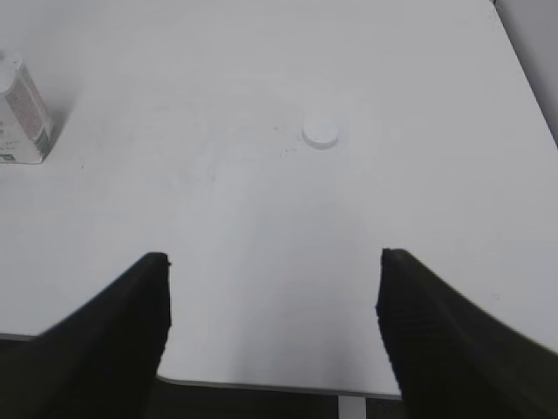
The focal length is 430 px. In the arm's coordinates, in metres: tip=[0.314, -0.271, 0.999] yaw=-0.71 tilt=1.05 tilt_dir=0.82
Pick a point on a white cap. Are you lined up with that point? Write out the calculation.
White cap: at (320, 133)
Going straight down, the gripper lands at: (253, 417)
Offset right in the image: about 0.071 m
Offset up in the image: about 0.281 m
Image right, in the arm's axes = (cos(yaw), sin(yaw)) = (cos(-0.71), sin(-0.71)) = (0.758, -0.652)
Image up, in the arm's axes = (-sin(yaw), cos(yaw)) = (0.652, 0.758)
Move = offset right * image right + offset up * image up = 0.071 * (0.758, -0.652) + 0.281 * (0.652, 0.758) = (0.237, 0.167) m
Target = tip + move = (0.314, -0.271) + (0.237, 0.167) = (0.551, -0.104) m
Length of the move = sqrt(0.237^2 + 0.167^2) = 0.290 m
Lined up (within 0.02 m)? 0.290 >= 0.02, so no
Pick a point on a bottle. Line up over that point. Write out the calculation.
Bottle: at (26, 124)
Going straight down, the gripper lands at: (253, 417)
Offset right in the image: about -0.211 m
Offset up in the image: about 0.236 m
Image right, in the arm's axes = (cos(yaw), sin(yaw)) = (cos(-0.71), sin(-0.71)) = (0.758, -0.652)
Image up, in the arm's axes = (-sin(yaw), cos(yaw)) = (0.652, 0.758)
Move = offset right * image right + offset up * image up = -0.211 * (0.758, -0.652) + 0.236 * (0.652, 0.758) = (-0.006, 0.316) m
Target = tip + move = (0.314, -0.271) + (-0.006, 0.316) = (0.308, 0.045) m
Length of the move = sqrt((-0.006)^2 + 0.316^2) = 0.316 m
Lined up before the move (within 0.02 m)? 0.316 >= 0.02, so no
